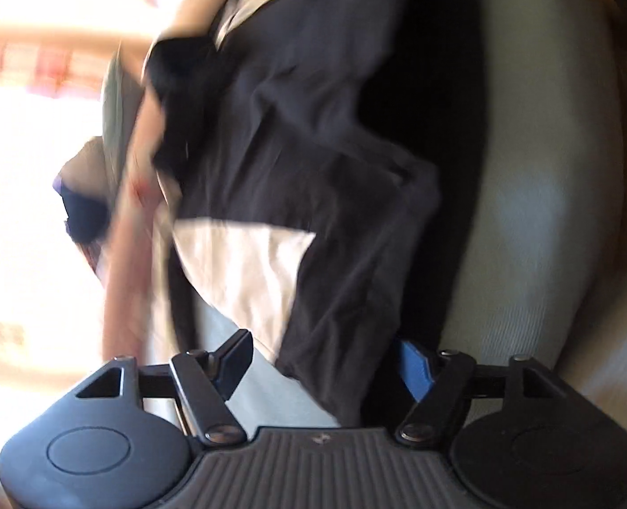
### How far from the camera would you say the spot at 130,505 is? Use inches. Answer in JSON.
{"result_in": 1.5}

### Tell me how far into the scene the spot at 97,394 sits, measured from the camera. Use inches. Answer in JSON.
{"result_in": 3.0}

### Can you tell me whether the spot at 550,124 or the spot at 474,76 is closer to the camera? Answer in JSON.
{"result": "spot at 550,124"}

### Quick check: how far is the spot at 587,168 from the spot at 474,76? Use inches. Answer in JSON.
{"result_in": 2.8}

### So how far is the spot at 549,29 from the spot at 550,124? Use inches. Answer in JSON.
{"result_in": 2.0}

